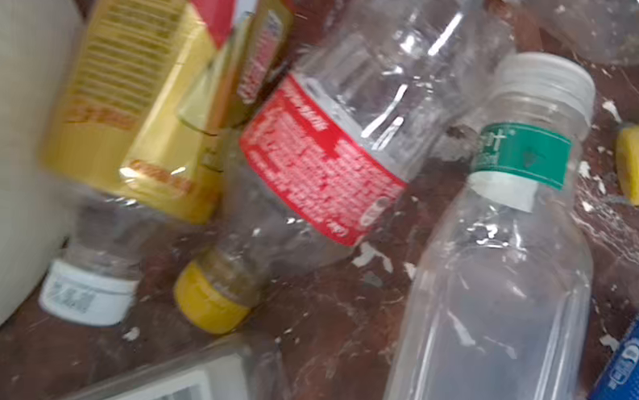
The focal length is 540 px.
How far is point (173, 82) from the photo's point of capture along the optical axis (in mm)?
196

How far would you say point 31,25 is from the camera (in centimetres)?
22.6

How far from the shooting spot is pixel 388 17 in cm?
18.0

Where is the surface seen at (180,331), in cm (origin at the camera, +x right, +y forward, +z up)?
(-5.8, 25.2, -5.2)

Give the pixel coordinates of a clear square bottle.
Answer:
[479,339]

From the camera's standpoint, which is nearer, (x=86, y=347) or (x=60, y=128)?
(x=60, y=128)

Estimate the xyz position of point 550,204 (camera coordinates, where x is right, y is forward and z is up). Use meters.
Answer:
(0.080, 0.178, -0.001)

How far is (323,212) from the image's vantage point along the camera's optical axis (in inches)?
7.52

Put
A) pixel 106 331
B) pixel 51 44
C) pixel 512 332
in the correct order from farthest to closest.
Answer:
1. pixel 106 331
2. pixel 51 44
3. pixel 512 332

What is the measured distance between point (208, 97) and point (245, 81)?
2.0cm

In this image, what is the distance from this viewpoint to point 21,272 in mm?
251

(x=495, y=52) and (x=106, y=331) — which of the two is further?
(x=106, y=331)

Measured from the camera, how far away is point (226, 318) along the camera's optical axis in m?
0.223

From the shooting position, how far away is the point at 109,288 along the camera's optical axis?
0.216 metres

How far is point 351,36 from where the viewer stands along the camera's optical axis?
0.187 meters

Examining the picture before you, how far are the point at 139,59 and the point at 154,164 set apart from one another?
0.035 metres

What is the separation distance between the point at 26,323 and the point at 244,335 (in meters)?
0.105

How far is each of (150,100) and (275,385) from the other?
0.114 metres
